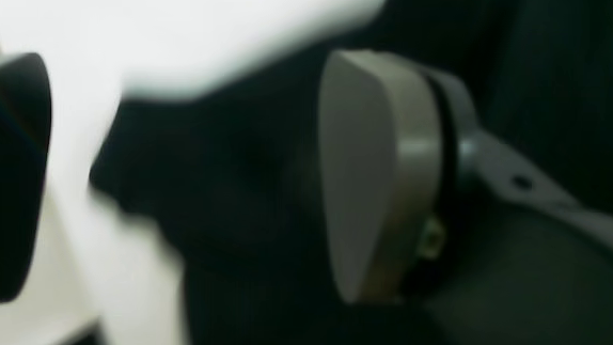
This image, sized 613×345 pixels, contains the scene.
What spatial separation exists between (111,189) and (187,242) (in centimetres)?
5.7

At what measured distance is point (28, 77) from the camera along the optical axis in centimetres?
9.5

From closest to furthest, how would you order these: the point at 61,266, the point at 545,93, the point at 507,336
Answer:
the point at 507,336 < the point at 545,93 < the point at 61,266

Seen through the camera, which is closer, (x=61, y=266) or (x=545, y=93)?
(x=545, y=93)

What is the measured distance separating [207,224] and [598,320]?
0.228 meters

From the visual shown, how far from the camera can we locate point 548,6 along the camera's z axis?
7.57 inches

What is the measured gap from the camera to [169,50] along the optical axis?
0.266m

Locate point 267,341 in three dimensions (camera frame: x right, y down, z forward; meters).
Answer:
(-0.020, 0.079, 0.281)

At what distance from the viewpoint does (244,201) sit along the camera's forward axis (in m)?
0.267

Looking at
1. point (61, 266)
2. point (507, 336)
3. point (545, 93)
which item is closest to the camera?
point (507, 336)

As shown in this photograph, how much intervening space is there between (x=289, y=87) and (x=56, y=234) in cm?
19.6

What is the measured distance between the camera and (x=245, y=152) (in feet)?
0.855

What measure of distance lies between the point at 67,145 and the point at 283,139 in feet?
0.476

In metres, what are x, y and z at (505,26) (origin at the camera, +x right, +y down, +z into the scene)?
(0.063, -0.048, 0.199)

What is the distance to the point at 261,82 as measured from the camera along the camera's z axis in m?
0.247

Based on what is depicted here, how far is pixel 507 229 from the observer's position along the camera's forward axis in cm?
8.0

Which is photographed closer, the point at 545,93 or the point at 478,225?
the point at 478,225

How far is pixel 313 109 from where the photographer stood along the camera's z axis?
0.238 metres

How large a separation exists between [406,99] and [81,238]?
29.6 centimetres

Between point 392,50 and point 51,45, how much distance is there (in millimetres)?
196

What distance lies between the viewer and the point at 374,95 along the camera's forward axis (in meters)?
0.088

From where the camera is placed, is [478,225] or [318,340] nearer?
[478,225]

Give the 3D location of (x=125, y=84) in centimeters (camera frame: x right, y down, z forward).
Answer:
(-9.3, -4.5, 28.4)
